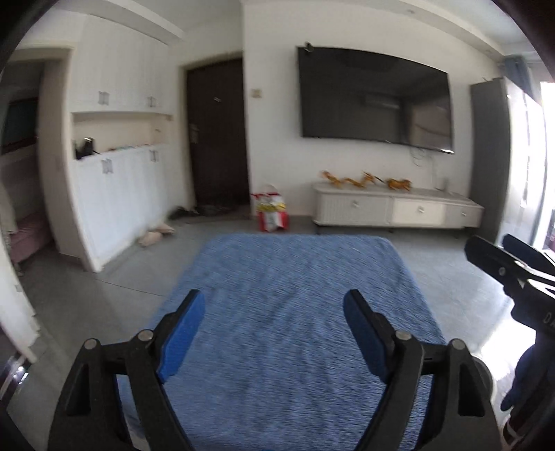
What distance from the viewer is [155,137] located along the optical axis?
218.3 cm

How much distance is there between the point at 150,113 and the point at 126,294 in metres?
2.06

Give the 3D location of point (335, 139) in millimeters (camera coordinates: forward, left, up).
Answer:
(1626, -514, 791)

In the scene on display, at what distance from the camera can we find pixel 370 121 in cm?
147.5

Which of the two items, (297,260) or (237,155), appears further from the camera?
(237,155)

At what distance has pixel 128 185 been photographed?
1.64 metres

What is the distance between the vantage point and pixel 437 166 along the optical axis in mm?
1546

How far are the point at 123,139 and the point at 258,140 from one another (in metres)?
1.48

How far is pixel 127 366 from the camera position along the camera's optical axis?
0.163 ft

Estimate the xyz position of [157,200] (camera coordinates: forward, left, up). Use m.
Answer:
(2.126, 1.326, 0.381)

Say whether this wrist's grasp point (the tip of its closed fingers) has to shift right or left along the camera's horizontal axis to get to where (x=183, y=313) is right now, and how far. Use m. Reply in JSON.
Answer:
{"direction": "left", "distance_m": 0.042}

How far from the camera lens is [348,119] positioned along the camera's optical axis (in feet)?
4.92

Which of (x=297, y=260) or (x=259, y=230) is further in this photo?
(x=259, y=230)

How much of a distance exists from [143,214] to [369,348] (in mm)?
2320

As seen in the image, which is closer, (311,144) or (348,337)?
(348,337)

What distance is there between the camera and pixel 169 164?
227.0cm

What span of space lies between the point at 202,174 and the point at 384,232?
7.268 feet

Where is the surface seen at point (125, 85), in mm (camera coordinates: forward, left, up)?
(1271, 1426, 1414)

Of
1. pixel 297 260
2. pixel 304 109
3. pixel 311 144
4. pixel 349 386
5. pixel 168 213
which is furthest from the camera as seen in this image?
pixel 168 213

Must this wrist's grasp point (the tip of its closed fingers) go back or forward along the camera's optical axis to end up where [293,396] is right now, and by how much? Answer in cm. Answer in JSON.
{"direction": "forward", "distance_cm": 9.7}

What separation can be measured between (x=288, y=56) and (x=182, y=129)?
155.2 cm

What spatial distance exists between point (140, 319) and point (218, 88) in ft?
8.23

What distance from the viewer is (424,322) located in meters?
0.31

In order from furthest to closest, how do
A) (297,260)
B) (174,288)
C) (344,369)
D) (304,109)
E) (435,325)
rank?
(304,109), (297,260), (174,288), (435,325), (344,369)

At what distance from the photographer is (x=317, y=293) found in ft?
1.42

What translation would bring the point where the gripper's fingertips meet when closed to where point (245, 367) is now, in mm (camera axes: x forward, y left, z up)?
(145, 44, -169)

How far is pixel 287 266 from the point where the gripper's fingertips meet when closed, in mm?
405
